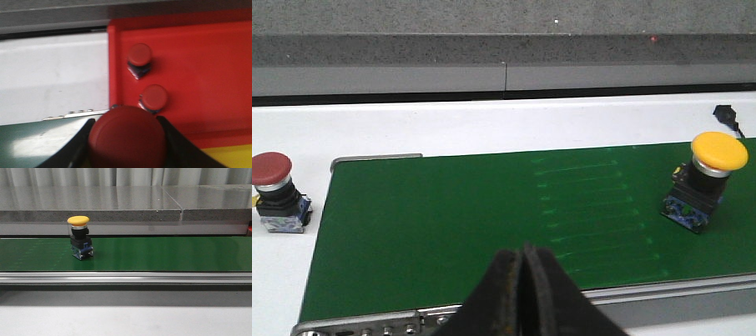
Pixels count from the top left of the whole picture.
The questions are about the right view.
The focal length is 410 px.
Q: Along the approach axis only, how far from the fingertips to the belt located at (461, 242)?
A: 18.4 cm.
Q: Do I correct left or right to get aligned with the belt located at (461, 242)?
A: Left.
